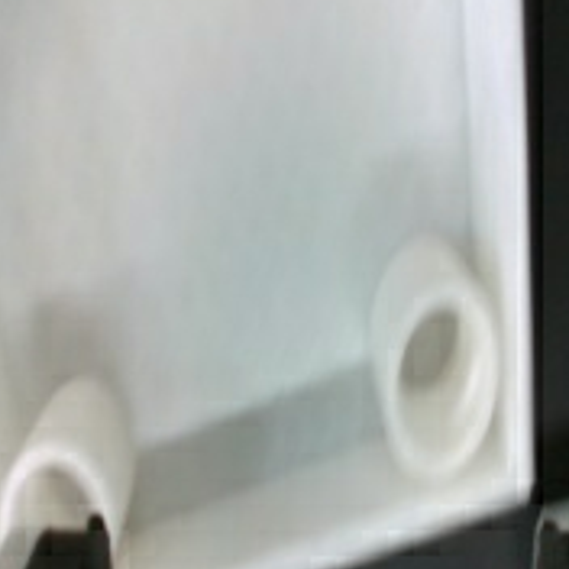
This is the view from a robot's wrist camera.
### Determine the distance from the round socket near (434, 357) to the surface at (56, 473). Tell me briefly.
That's roughly 5.0 in.

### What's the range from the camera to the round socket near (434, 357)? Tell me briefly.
6.7 in or so.

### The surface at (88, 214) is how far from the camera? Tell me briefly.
I'd estimate 6.4 in.

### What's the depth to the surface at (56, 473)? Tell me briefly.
I'd estimate 6.7 in.

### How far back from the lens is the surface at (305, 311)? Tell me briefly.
Roughly 6.7 in from the viewpoint.

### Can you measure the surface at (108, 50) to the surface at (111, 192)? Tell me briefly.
I get 1.0 in.

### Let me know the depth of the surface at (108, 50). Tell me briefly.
6.0 in, roughly.

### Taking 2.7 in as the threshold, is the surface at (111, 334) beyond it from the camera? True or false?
True.

